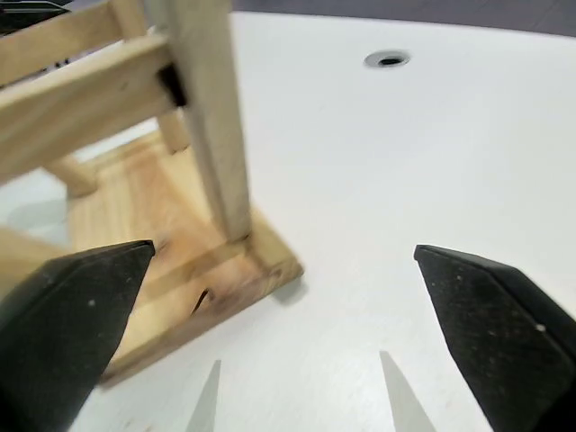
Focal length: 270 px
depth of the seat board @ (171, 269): 174 mm
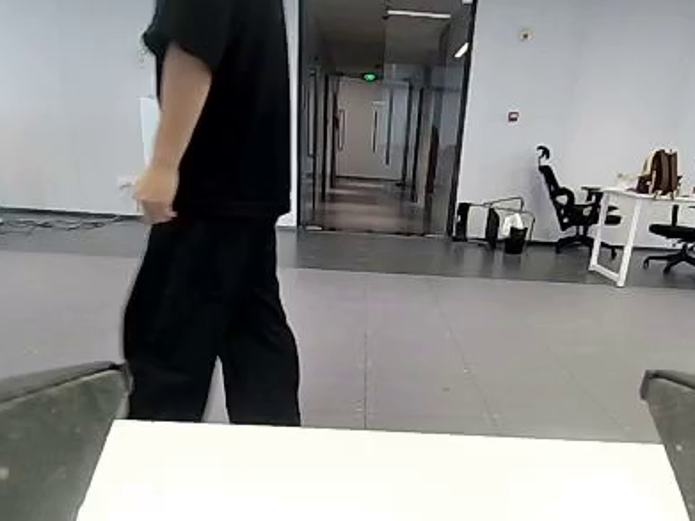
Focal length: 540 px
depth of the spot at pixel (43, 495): 76 mm
